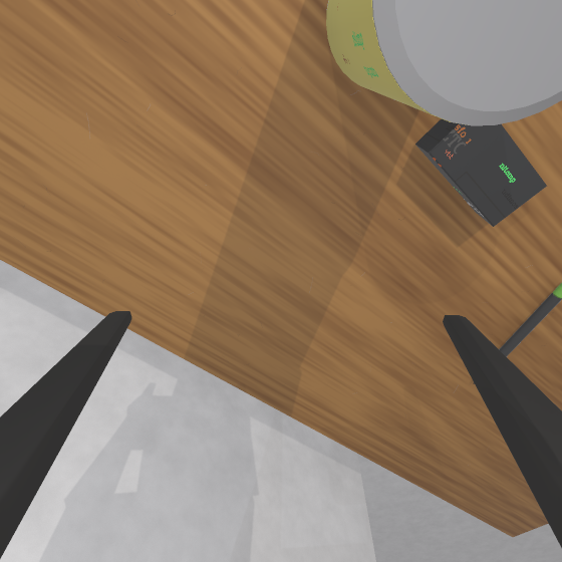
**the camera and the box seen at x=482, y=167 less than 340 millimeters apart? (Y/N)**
Y.

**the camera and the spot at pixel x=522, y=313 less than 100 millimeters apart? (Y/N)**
N.

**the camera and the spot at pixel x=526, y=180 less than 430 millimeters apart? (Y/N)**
Y.

